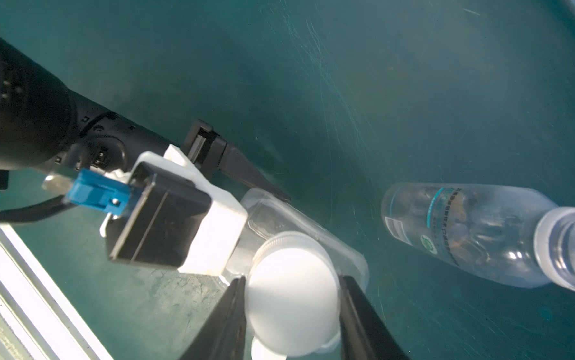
Compute the norm of the vector from the spot at (293, 145) to the spot at (144, 54). Measure in cm.
approx. 21.0 centimetres
Compute the norm of the vector from the spot at (75, 22) to the spot at (161, 322). Measure in cm.
approx. 34.5 centimetres
Compute the norm of the vector from the spot at (307, 160) to the spot at (287, 342). Measure in cm.
approx. 19.9 centimetres
Could you estimate how far the spot at (144, 54) is from the camera, in cm?
approx. 25.5 centimetres
